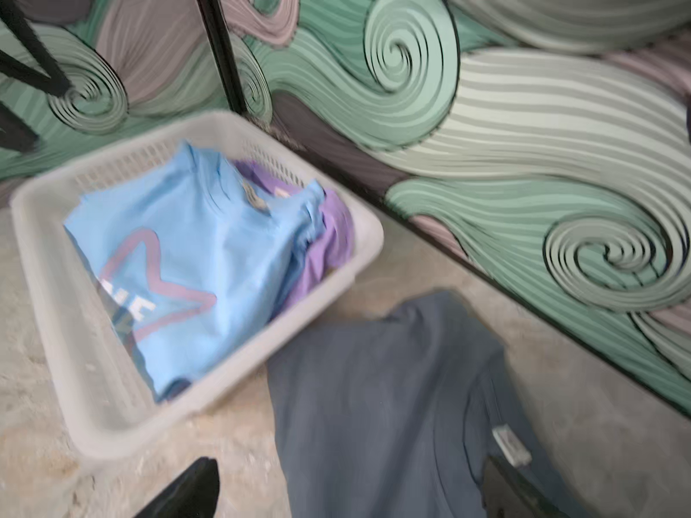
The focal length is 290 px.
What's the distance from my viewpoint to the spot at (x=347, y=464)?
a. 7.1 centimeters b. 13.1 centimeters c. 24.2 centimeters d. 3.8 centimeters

c. 24.2 centimeters

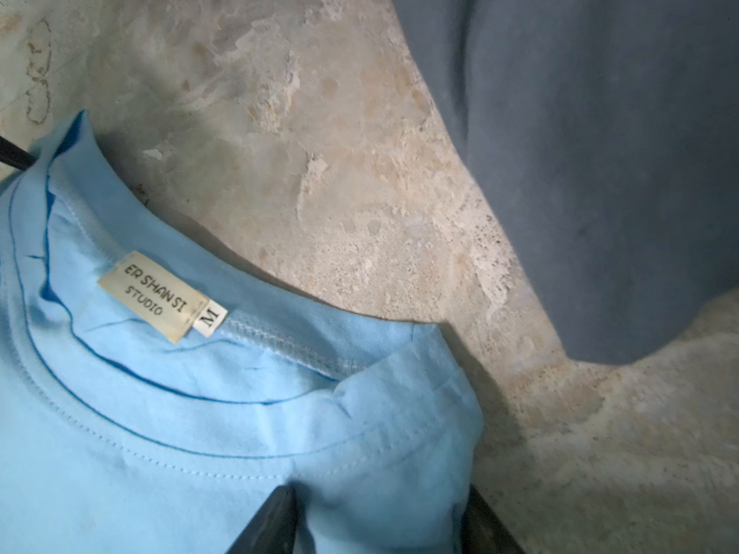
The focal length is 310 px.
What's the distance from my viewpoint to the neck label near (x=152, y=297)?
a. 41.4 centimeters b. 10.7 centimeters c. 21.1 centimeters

b. 10.7 centimeters

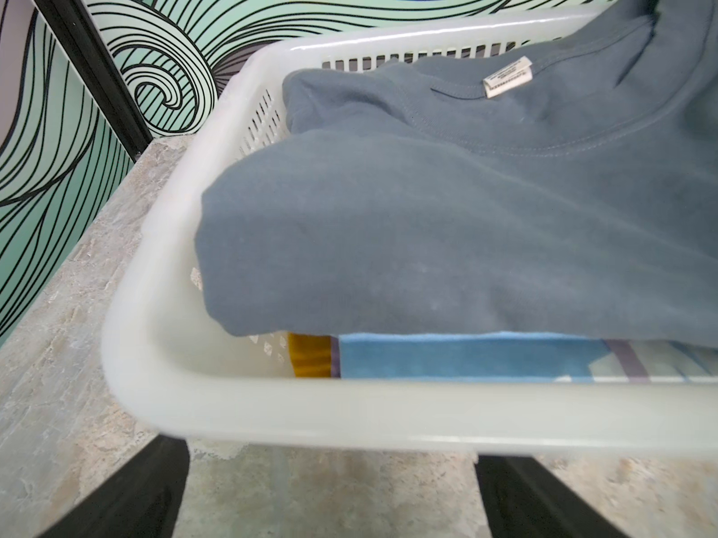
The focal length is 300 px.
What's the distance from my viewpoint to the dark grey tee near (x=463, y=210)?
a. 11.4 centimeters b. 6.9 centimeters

a. 11.4 centimeters

